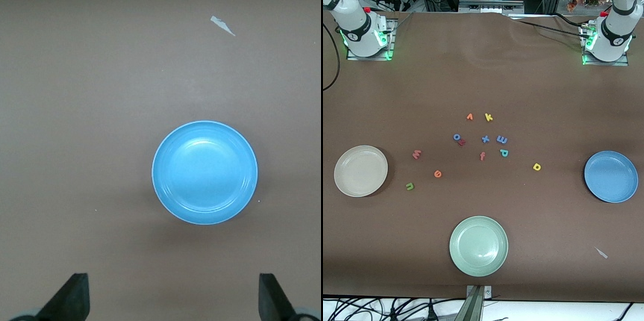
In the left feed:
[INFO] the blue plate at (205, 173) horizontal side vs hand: right
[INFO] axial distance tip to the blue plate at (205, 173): 16 in
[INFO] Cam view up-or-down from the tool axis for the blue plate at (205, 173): up
